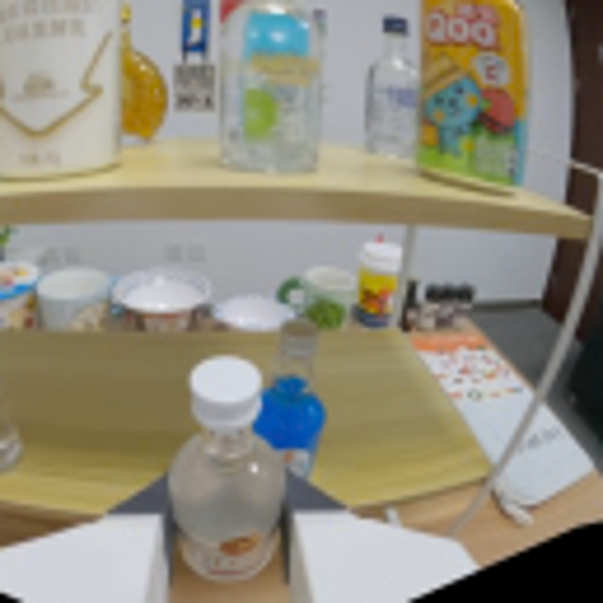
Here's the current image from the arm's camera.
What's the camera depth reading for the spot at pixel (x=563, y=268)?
Looks like 247.7 centimetres.
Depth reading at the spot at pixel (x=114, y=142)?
The spot at pixel (x=114, y=142) sits about 13.1 centimetres away.
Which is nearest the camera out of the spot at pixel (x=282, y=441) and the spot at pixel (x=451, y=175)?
I'd say the spot at pixel (x=451, y=175).
